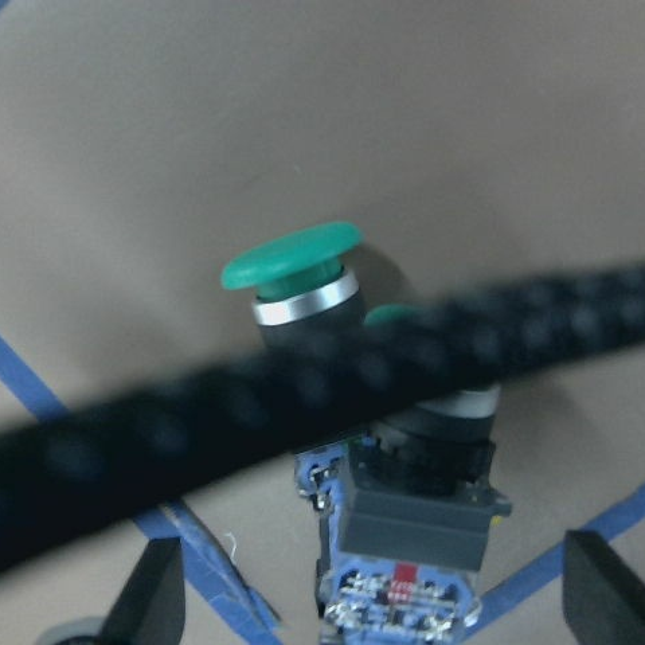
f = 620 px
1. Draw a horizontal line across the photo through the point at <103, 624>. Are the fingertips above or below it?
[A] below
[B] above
[B]
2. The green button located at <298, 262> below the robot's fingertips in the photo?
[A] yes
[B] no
[B]
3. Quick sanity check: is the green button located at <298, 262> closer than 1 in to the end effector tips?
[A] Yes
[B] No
[B]
